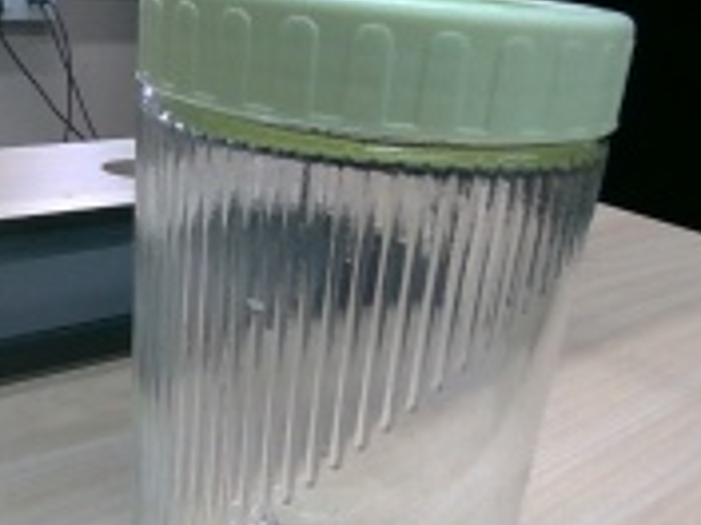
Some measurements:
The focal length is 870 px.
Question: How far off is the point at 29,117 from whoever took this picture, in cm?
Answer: 172.0

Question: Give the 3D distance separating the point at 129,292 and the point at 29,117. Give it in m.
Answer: 1.519

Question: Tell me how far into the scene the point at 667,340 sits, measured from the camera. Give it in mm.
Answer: 389

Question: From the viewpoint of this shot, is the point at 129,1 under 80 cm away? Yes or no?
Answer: no

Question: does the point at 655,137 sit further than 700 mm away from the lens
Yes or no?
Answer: yes

